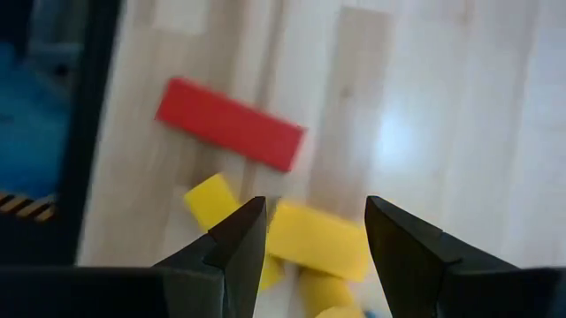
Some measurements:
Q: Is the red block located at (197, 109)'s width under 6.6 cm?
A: Yes.
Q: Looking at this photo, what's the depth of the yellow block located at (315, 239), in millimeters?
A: It's 159 mm away.
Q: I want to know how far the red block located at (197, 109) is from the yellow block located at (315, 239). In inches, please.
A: Roughly 4.1 in.
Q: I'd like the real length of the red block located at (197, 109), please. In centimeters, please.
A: Estimated 8.7 cm.
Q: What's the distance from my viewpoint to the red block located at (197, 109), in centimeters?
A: Maybe 17.3 cm.
